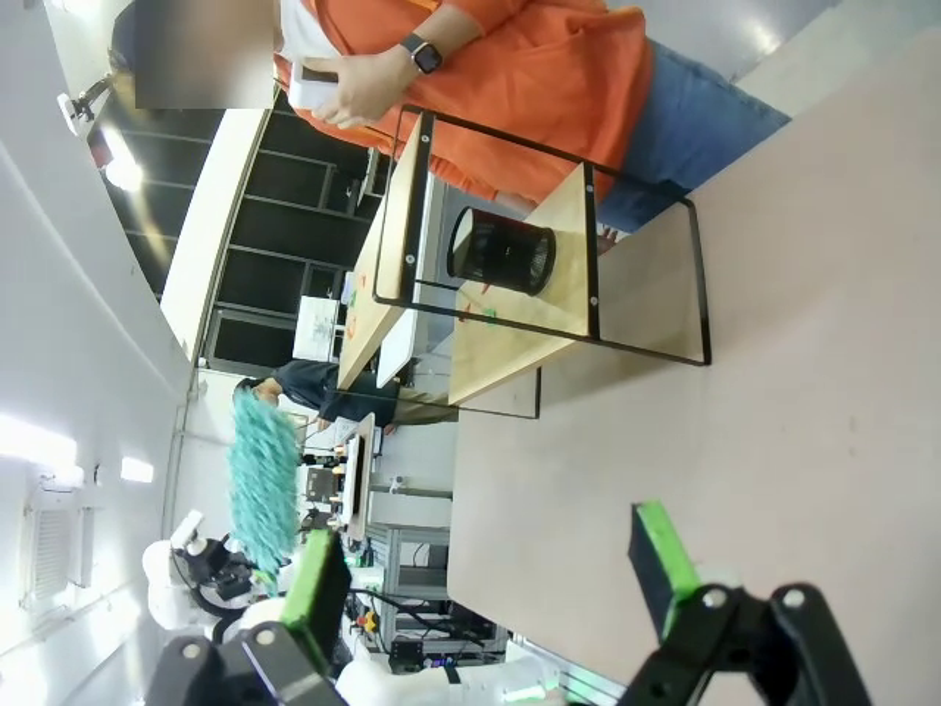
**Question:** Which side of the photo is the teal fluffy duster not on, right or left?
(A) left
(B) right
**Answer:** B

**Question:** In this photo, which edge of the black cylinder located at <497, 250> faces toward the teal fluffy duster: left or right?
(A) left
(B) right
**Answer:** A

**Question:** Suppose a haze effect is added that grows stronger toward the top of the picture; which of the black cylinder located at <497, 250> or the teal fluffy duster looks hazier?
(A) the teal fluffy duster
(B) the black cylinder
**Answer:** B

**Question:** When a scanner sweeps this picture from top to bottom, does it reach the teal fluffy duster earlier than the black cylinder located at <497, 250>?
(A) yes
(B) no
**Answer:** B

